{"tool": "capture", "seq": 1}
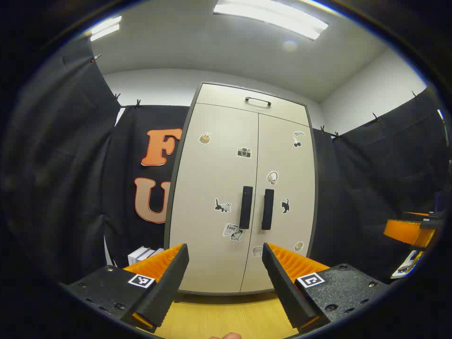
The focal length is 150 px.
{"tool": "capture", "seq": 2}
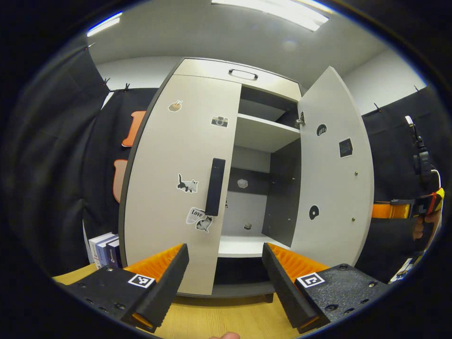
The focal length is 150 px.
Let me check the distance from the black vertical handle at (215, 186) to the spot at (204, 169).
6.6 centimeters
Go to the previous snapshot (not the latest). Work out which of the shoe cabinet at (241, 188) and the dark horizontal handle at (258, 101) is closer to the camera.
the shoe cabinet
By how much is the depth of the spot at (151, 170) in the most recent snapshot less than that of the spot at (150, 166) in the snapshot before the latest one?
59.9 centimeters
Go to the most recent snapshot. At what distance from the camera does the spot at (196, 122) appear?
40.0 centimeters
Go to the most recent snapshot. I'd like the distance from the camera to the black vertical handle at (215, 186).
33.8 centimeters
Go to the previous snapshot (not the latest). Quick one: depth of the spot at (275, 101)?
62.5 centimeters
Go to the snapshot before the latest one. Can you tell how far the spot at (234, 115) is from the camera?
56.2 centimeters
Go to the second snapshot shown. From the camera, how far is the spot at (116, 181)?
78.0 centimeters
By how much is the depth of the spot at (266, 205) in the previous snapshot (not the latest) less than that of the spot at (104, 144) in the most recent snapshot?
34.6 centimeters
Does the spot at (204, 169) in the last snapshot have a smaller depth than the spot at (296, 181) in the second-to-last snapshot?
yep
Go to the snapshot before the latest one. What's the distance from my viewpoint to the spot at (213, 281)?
38.8 centimeters
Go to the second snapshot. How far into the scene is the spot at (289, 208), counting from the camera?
50.2 centimeters
